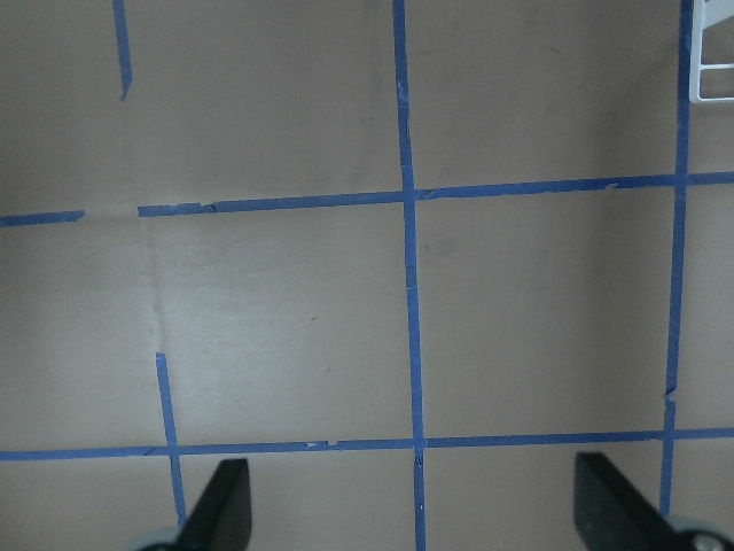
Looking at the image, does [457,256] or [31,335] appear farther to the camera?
[31,335]

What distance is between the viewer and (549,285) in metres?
0.488

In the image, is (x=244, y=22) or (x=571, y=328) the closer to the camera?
(x=244, y=22)

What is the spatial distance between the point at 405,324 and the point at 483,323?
73 mm

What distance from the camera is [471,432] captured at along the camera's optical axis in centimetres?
51.8

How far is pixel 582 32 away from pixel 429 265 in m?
0.235

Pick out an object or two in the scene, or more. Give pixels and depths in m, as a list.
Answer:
- rack (711,59): 0.444 m

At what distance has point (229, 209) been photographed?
1.608ft

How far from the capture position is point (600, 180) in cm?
46.9

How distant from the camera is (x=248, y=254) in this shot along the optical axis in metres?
0.497

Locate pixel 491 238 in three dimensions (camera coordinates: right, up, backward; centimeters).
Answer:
(11.1, 3.4, -48.3)

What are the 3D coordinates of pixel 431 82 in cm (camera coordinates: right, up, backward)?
(5.4, 16.7, -46.1)

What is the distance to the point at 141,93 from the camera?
1.558 feet

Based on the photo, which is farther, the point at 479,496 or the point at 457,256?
the point at 479,496

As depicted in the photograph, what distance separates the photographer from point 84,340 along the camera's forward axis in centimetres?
52.0

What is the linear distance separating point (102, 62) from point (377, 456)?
17.53 inches

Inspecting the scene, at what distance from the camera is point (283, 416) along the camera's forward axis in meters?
0.525

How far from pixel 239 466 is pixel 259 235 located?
0.369 metres
